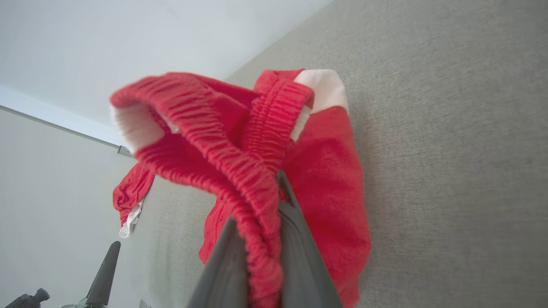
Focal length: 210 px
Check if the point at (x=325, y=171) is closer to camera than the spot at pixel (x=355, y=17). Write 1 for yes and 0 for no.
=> 1
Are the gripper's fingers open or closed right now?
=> They look closed, pinching the red fabric.
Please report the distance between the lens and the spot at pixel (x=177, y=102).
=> Around 0.069 meters
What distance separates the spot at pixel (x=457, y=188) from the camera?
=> Around 0.131 meters
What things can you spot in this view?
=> I can see red fabric items with white parts, dark gripper fingers, a grey surface and a pale wall.
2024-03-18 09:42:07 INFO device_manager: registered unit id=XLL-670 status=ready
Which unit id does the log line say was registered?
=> XLL-670
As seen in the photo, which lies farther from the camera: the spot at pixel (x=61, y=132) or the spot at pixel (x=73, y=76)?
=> The spot at pixel (x=61, y=132)
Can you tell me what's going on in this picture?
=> A dark gripper is holding up a bunched red cloth item with white trim over a grey surface, with another red and white piece of fabric farther away.
